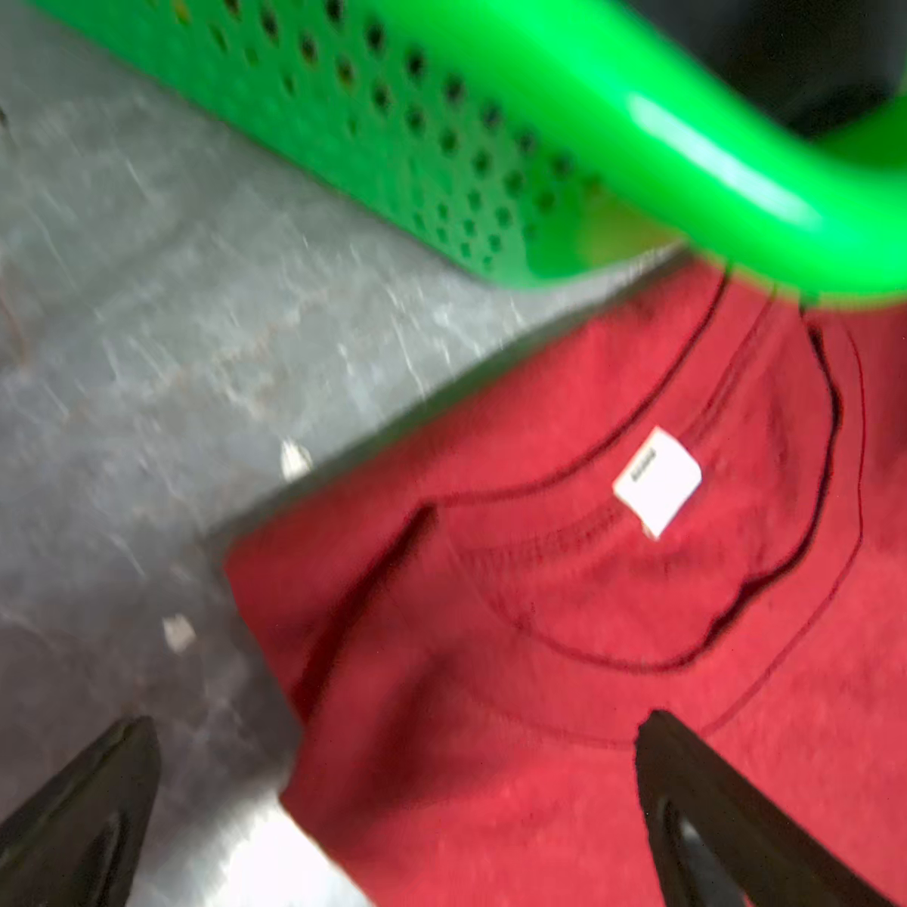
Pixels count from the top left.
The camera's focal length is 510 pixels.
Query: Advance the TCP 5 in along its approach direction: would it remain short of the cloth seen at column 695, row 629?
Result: no
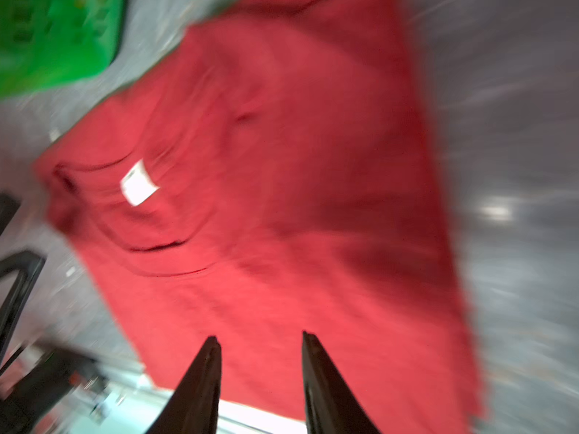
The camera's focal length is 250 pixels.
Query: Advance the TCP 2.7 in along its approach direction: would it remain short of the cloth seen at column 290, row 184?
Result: no
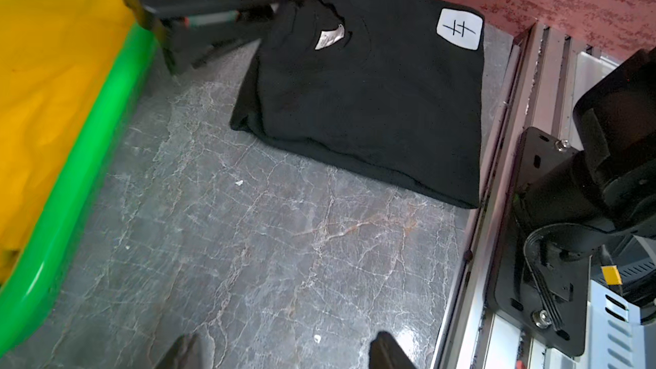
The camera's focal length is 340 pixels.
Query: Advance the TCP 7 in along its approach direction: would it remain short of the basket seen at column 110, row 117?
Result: no
